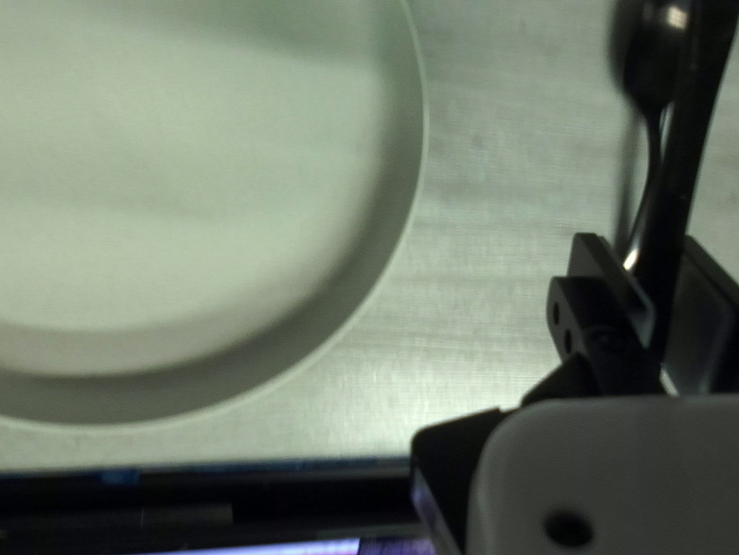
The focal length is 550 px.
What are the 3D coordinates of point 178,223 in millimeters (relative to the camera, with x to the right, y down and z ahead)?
(-80, -23, 241)

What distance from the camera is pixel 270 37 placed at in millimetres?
228

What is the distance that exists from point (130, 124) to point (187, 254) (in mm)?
56

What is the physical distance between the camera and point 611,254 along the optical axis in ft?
0.440

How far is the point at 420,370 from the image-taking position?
0.899 feet

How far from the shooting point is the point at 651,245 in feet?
0.413

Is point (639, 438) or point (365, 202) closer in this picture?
point (639, 438)

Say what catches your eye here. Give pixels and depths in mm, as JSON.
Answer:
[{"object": "black spoon", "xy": [654, 62], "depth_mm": 235}, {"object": "knife", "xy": [694, 124], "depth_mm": 109}, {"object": "plate", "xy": [158, 196], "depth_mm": 237}]

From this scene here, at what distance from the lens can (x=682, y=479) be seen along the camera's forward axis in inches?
2.62

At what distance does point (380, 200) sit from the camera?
0.246 meters

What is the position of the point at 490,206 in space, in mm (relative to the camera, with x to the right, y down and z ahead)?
(58, -34, 260)

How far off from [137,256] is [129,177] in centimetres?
3.3

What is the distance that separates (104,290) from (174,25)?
0.112 m

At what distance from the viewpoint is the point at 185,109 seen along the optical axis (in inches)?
9.08

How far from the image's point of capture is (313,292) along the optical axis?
0.837ft

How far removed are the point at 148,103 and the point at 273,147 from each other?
5.1cm

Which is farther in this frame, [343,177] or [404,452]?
[404,452]

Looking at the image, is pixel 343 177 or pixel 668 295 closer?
pixel 668 295
